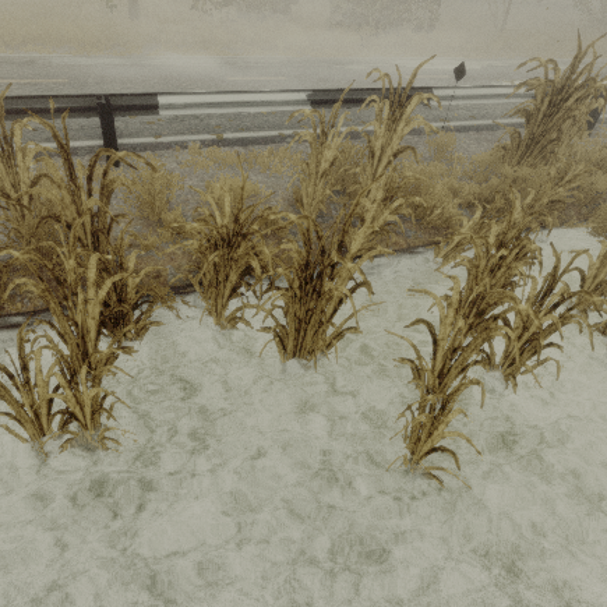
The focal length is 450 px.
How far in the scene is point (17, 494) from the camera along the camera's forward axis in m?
3.00

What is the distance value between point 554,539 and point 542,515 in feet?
0.61

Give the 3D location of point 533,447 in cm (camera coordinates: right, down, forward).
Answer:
(204, 131, 415)

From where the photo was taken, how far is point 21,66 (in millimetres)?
10065

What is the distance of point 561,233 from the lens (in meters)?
7.21

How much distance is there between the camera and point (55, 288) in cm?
432

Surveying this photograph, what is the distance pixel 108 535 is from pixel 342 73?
500 inches

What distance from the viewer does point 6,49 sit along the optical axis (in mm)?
12679

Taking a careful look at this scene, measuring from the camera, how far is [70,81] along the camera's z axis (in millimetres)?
9264

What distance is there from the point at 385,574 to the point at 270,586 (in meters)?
0.81

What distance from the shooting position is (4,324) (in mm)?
3999

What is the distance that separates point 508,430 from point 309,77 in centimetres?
1034

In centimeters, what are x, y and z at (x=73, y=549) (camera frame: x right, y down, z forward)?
(-157, 167, 278)

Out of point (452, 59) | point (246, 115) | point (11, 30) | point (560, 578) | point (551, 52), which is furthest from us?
point (551, 52)

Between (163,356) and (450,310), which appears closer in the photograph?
(450,310)

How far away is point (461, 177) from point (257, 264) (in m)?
5.50

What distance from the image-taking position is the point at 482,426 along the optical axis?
4.27 m

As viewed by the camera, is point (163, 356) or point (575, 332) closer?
point (163, 356)

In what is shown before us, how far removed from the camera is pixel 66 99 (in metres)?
6.11

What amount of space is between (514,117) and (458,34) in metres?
15.5

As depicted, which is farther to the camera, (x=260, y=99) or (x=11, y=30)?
(x=11, y=30)

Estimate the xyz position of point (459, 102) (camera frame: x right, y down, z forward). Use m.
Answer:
(2.90, -3.77, 9.10)

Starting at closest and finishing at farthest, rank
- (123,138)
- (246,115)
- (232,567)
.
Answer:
1. (232,567)
2. (123,138)
3. (246,115)
